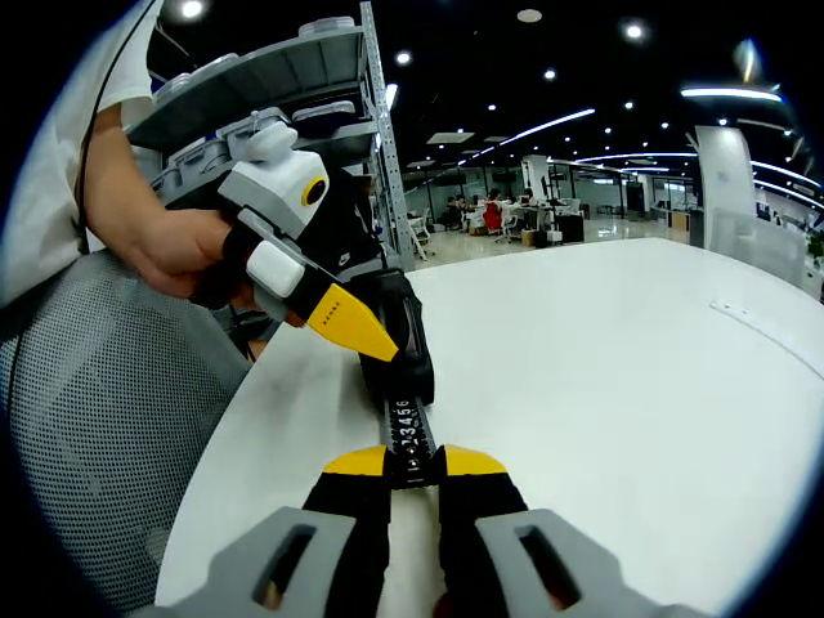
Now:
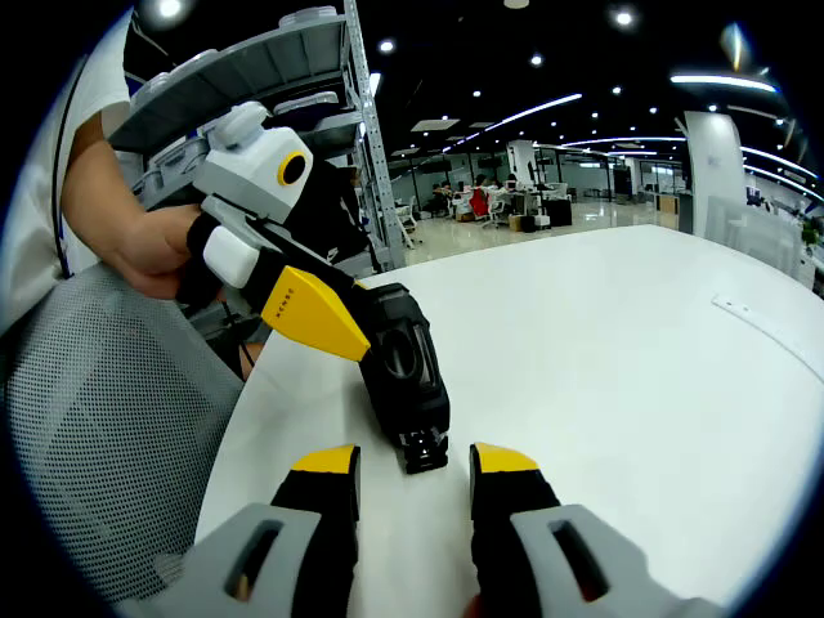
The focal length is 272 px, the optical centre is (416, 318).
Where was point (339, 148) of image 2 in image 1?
[355, 157]
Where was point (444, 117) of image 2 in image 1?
[460, 130]
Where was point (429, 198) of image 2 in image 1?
[443, 211]
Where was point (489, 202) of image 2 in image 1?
[503, 217]
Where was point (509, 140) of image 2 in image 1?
[523, 155]
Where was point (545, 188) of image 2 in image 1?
[558, 204]
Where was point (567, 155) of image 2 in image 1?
[581, 171]
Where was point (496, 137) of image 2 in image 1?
[510, 151]
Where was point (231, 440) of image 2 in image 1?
[228, 424]
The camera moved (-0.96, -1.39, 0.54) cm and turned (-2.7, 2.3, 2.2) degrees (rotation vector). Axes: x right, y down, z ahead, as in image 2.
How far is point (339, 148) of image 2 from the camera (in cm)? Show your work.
In image 1: (355, 157)
Lens distortion: too large to triangulate
Estimated depth ~ 109.9 cm
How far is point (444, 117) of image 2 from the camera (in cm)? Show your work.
In image 1: (460, 130)
Lens distortion: too large to triangulate
Estimated depth ~ 431.5 cm
